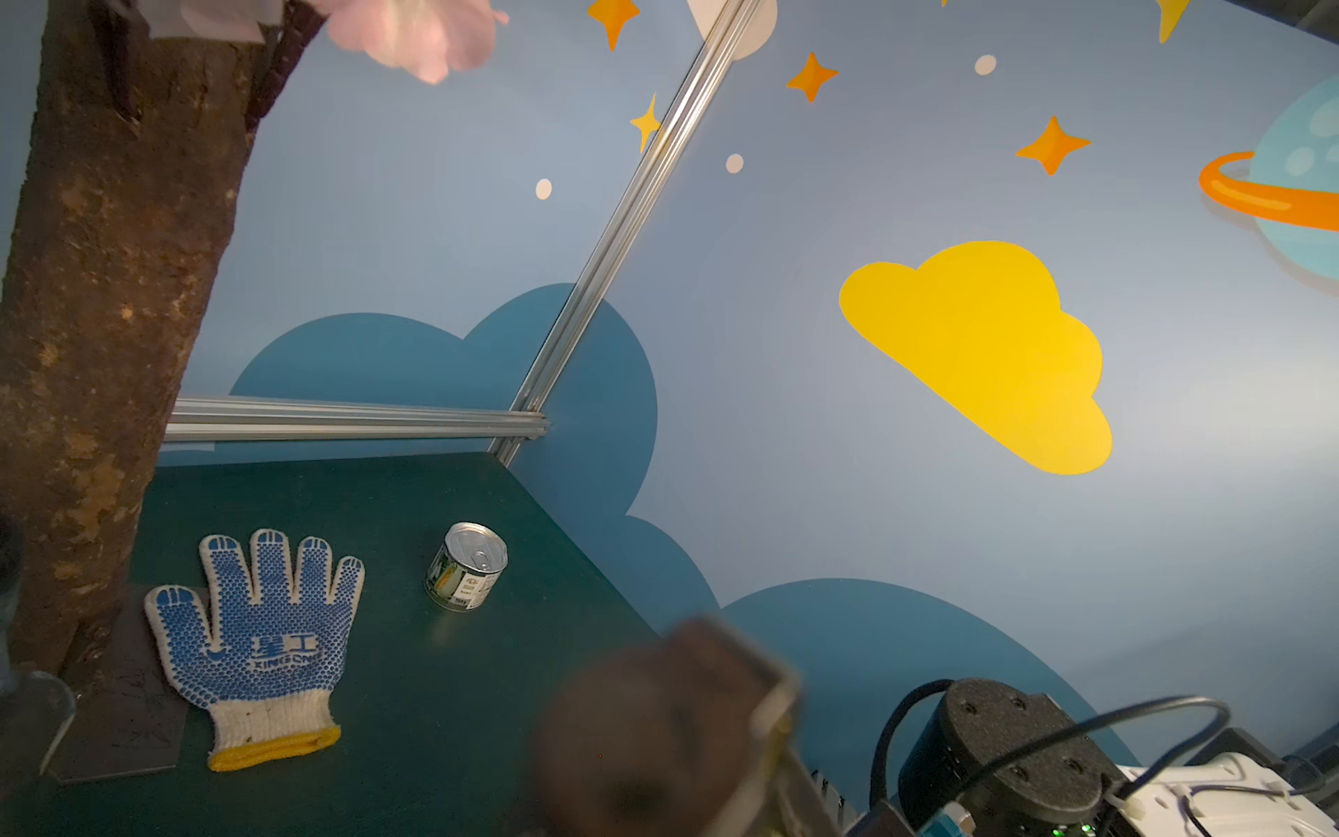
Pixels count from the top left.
The true width of the small tin can seen at (467, 568) is 65 millimetres.
From the camera's viewpoint, the farther of the glove seen at (258, 667) and the small tin can seen at (467, 568) is the small tin can.
The straight-line distance between the small tin can seen at (467, 568) and the glove seen at (258, 667) is 177 millimetres.
